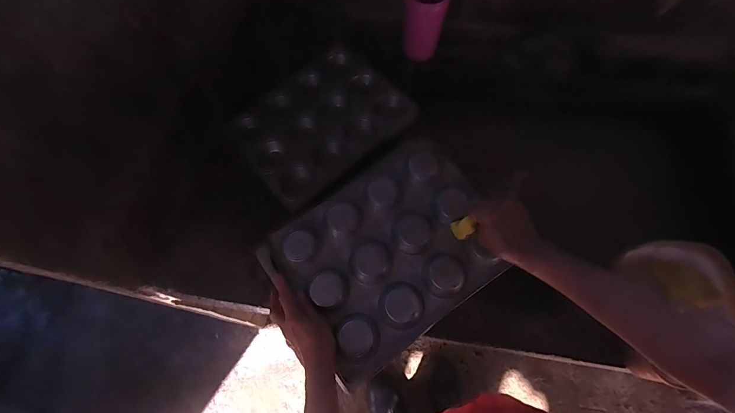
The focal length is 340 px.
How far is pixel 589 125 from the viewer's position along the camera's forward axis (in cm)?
76.0

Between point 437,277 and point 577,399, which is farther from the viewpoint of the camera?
point 577,399

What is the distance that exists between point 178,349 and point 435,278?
1.23 meters

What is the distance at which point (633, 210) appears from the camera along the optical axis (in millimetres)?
748

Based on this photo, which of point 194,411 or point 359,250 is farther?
point 194,411

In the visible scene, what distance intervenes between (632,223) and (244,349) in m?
1.23

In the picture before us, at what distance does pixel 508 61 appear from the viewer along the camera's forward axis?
76.7cm

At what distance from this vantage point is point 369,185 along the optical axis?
0.55 meters

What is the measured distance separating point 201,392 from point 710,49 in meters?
1.76

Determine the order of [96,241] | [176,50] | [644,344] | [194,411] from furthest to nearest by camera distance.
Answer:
1. [194,411]
2. [176,50]
3. [96,241]
4. [644,344]

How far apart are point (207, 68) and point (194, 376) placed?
1.17 meters

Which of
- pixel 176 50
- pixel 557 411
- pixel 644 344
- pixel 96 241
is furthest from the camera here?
pixel 557 411

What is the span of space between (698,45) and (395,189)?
2.318ft

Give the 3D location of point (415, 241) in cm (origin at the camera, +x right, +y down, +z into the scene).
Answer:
(7.3, 5.4, 52.3)

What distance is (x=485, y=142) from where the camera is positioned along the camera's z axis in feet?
2.73

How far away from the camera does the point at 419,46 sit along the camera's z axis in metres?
0.73

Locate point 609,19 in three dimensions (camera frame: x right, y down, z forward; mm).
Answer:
(470, -363, 668)

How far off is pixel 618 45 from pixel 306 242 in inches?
28.67

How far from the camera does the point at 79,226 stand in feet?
1.47

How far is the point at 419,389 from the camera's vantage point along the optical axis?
1.17m

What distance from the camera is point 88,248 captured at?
0.46 meters

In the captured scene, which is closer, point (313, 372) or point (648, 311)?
point (648, 311)

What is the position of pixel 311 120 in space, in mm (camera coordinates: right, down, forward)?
(-110, -169, 676)
